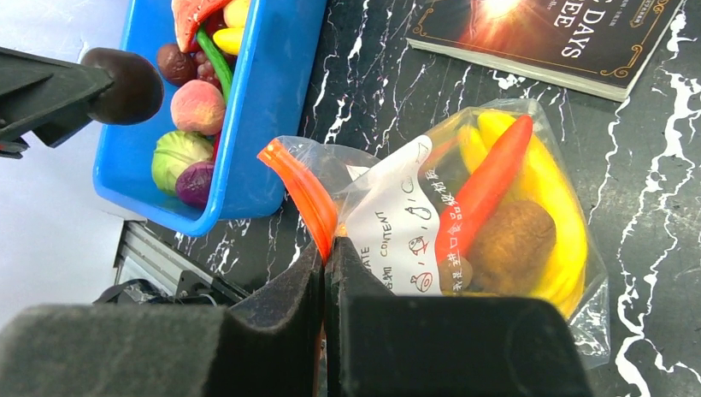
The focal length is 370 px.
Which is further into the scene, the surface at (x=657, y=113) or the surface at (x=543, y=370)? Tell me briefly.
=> The surface at (x=657, y=113) lies farther out.
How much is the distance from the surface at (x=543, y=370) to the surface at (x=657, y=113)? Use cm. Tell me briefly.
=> It's about 33.8 cm.
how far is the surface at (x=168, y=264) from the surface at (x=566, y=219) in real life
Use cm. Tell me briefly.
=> Estimated: 59.7 cm.
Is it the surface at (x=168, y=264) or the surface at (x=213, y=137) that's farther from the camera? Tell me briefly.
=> Looks like the surface at (x=168, y=264).
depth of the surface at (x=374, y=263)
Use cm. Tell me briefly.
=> Looks like 14.9 cm.
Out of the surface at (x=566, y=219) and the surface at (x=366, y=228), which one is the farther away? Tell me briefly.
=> The more distant is the surface at (x=566, y=219).
